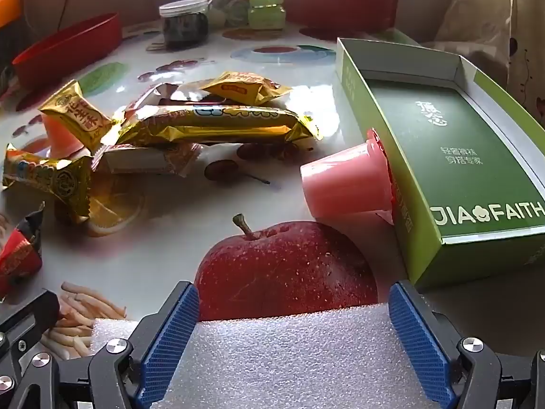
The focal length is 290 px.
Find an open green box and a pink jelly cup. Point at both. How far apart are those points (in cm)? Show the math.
Open green box: at (415, 245), depth ≈ 11.9 cm
Pink jelly cup: at (345, 183), depth ≈ 13.2 cm
Difference across the image ≈ 4.1 cm
Depth difference = 13.2 - 11.9 = 1.3 cm
Straight-line distance = √(difference across the image² + depth difference²) = √(4.1² + 1.3²) = 4.3 cm
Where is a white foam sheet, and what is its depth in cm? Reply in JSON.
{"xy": [292, 383], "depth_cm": 9.6}
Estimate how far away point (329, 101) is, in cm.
23.3
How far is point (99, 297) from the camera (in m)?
0.117
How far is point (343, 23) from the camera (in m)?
0.394
